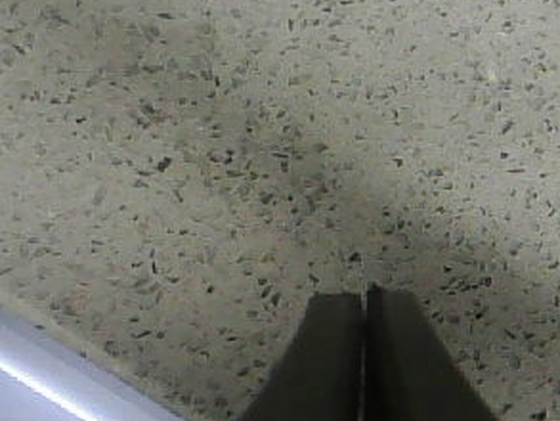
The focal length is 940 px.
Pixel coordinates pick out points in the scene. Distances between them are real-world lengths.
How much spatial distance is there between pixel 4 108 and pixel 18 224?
0.028 meters

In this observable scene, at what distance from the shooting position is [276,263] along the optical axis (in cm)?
21.1

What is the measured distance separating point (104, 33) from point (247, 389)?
0.091 m

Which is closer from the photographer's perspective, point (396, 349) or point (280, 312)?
point (396, 349)

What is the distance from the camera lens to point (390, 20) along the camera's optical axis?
9.17 inches

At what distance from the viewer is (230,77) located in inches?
8.86

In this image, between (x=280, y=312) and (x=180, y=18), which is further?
(x=180, y=18)

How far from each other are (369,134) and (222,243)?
43 millimetres

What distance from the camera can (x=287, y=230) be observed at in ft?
0.699

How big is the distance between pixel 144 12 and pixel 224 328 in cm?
8.0

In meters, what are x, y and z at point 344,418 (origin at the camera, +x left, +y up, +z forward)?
(-0.006, -0.018, 0.086)

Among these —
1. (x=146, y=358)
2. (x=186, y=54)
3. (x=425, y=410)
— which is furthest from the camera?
(x=186, y=54)

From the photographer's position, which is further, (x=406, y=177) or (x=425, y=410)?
(x=406, y=177)

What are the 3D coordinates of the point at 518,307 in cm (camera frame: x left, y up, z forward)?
(-5.3, -2.2, 20.9)

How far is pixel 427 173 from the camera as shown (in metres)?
0.219

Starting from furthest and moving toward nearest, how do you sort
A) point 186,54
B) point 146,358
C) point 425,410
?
point 186,54
point 146,358
point 425,410

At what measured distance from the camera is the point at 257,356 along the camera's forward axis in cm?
20.3

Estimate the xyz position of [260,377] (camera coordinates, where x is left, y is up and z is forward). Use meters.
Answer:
(0.004, -0.035, 0.202)

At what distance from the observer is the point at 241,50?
228mm

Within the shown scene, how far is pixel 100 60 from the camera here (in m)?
0.225

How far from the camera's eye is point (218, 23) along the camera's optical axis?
23.0 centimetres

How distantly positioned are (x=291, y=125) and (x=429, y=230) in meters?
0.041

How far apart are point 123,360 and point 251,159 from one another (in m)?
0.052
